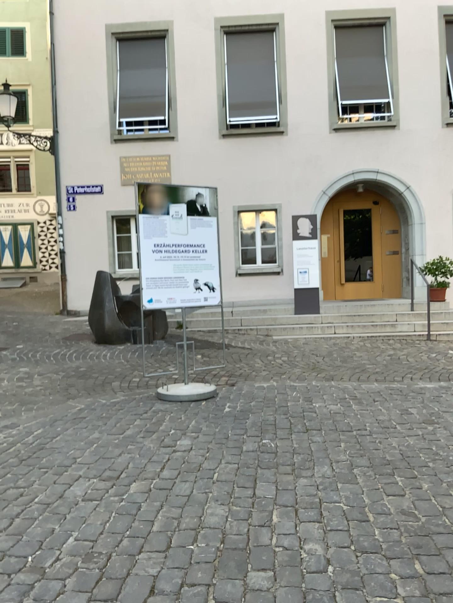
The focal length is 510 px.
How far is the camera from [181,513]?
100 inches

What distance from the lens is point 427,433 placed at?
365 cm

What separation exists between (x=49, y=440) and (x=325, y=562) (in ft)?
7.46

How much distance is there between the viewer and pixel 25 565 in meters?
2.14

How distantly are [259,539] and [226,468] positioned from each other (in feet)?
2.68

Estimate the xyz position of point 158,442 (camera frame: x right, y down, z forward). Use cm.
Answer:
(-48, 105, 358)

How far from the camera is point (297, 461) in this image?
3188 millimetres

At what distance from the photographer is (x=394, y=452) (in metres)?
3.32

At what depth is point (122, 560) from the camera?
7.11 feet

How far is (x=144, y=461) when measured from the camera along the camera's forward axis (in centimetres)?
322

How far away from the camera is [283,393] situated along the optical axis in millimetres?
4871

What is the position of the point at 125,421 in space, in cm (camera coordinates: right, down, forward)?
(-81, 102, 409)

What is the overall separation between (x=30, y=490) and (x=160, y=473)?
2.39ft

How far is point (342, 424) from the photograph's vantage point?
394 cm

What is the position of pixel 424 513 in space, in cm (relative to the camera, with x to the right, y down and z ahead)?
(99, 109, 251)
